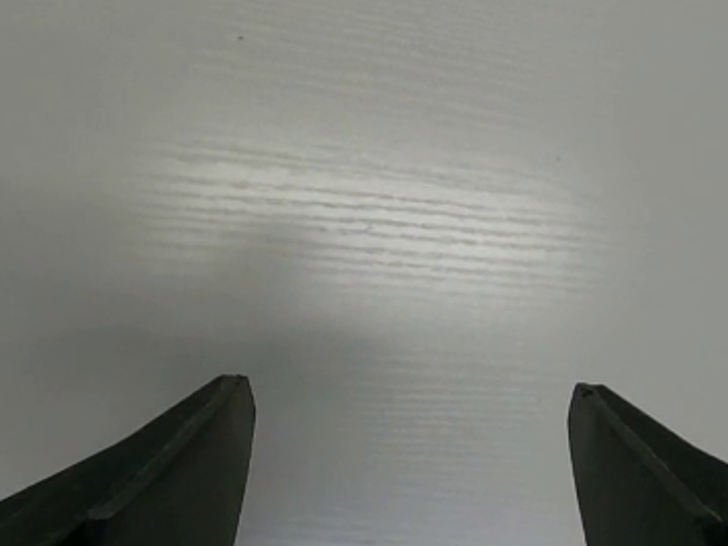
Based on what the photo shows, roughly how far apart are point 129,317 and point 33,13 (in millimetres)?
102

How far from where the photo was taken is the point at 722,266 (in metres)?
0.295

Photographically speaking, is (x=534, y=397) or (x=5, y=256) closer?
(x=5, y=256)

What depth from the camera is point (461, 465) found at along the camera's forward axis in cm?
28.5

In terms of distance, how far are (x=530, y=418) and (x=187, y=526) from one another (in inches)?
7.74

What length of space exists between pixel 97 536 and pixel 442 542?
22.3 cm

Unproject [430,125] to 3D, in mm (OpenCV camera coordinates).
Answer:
(23, -51, 280)

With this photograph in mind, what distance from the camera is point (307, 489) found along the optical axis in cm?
27.9

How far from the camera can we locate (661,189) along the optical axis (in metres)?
0.291

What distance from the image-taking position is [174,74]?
0.269m

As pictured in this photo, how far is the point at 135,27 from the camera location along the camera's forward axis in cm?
26.7

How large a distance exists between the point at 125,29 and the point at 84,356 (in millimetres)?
107

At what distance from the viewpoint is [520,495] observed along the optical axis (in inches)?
11.35

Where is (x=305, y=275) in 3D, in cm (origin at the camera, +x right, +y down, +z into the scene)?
(-1.9, 0.1, 27.6)

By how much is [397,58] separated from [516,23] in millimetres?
45

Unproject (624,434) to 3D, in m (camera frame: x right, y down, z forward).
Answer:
(0.037, 0.023, 0.111)

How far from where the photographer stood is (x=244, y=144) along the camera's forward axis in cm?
27.2

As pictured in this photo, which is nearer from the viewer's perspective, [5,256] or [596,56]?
[5,256]

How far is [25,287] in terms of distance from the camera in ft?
0.870

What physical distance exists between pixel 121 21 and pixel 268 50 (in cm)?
4.8
